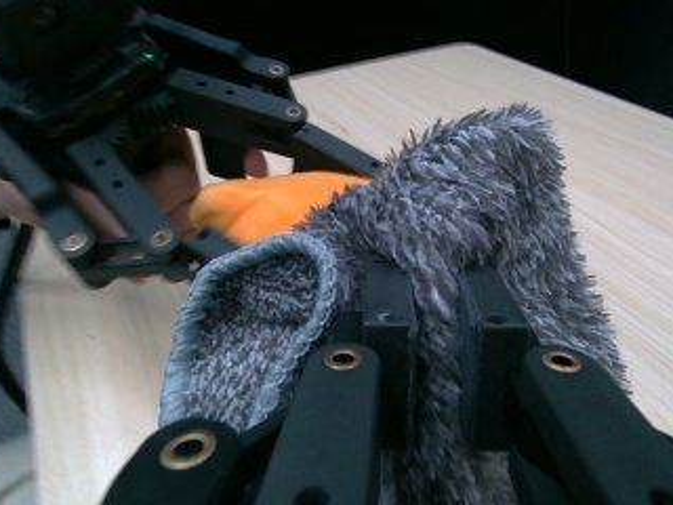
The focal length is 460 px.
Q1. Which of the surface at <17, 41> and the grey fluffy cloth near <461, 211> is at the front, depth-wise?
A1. Going with the grey fluffy cloth near <461, 211>.

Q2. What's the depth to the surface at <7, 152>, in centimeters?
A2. The camera is 14.5 cm from the surface at <7, 152>.

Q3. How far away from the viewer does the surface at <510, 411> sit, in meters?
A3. Looks like 0.069 m.

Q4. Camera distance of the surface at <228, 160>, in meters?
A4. Somewhere near 0.222 m.

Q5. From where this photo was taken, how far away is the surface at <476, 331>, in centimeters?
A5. That's 7.2 cm.

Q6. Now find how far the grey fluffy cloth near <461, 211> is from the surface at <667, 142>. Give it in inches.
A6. The distance is about 18.1 in.

